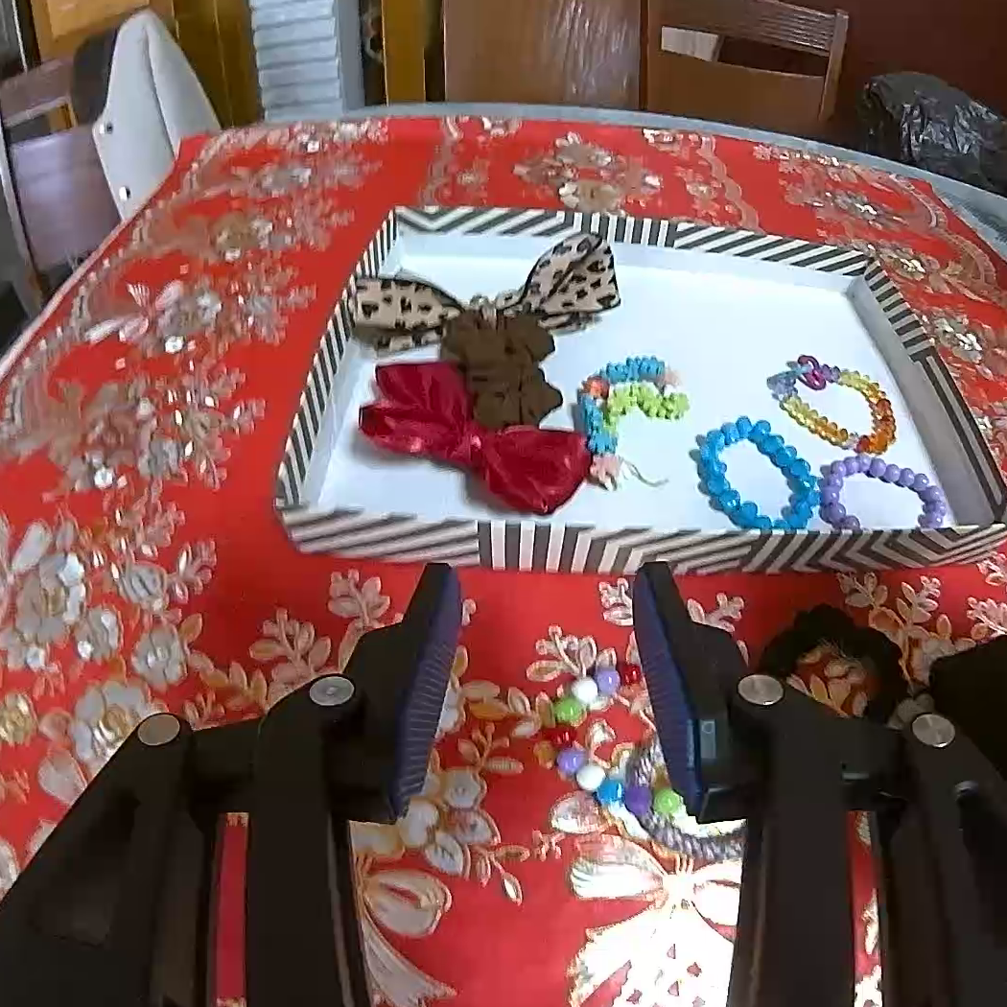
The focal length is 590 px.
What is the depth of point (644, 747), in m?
0.186
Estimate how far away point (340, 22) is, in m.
0.915
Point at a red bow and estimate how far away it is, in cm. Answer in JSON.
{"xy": [529, 469], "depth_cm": 24.5}
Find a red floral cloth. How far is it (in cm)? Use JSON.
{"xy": [104, 564], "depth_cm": 21.2}
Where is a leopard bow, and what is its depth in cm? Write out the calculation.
Pixel: (573, 283)
Opposite edges: (356, 325), (614, 273)
Apparent size = sqrt((614 - 356)^2 + (325 - 273)^2) = 263 px
Actual size ≈ 13.6 cm
Depth = focal length * actual size / apparent size = 590 * 13.6 / 263 = 30.5 cm
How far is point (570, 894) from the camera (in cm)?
14.9
